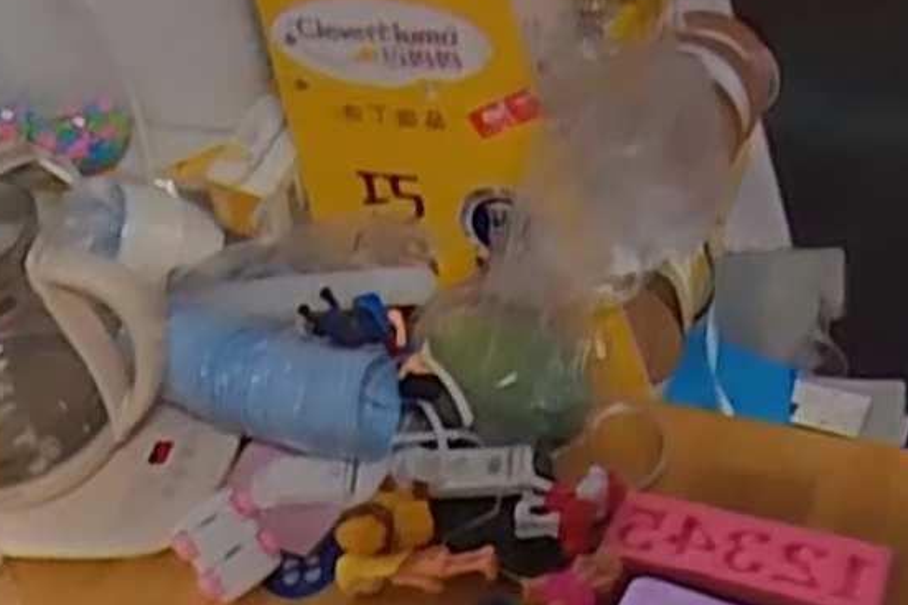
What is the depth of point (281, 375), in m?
0.81
